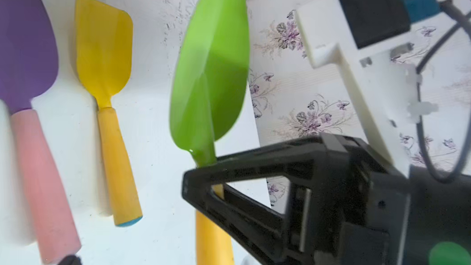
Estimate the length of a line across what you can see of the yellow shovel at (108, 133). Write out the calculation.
Actual size ≈ 19.4 cm
Edges: (102, 3), (113, 217)
Size in the image = sqrt((113 - 102)^2 + (217 - 3)^2) = 214 px
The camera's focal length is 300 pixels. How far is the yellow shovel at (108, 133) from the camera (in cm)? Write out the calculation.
Distance = focal length * actual size / size in the image = 300 * 19.4 / 214 = 27.2 cm
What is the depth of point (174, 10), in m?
0.470
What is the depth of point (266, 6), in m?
0.773
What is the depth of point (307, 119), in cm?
72.8
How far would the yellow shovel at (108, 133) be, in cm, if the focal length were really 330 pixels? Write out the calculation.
Distance = focal length * actual size / size in the image = 330 * 19.4 / 214 = 29.9 cm
